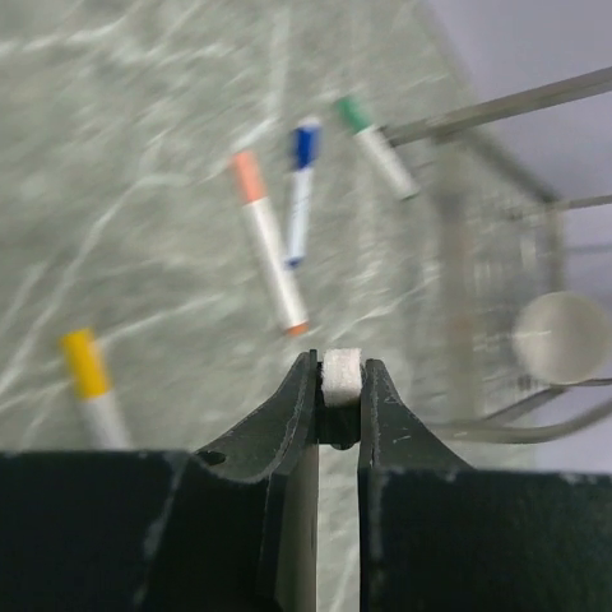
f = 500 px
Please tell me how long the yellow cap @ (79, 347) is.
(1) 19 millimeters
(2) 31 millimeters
2

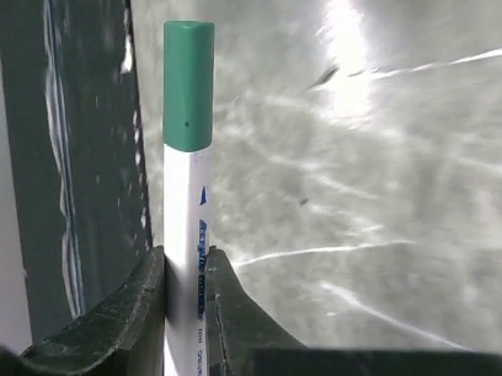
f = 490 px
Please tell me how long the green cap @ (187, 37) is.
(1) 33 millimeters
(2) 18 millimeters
1

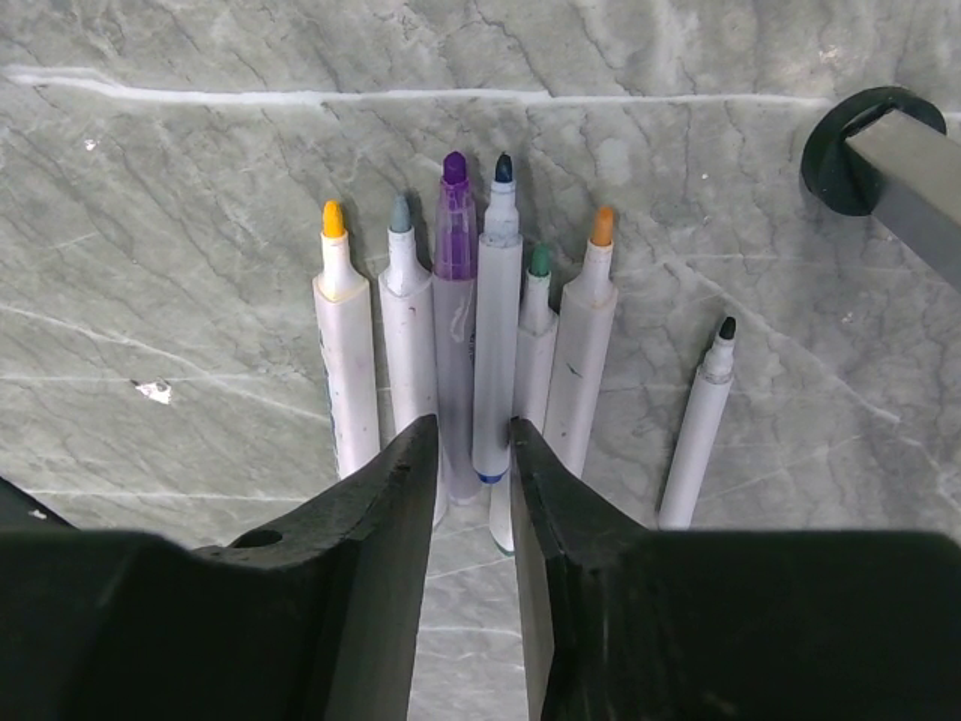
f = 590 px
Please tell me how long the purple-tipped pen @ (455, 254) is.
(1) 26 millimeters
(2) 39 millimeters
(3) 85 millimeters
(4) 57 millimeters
1

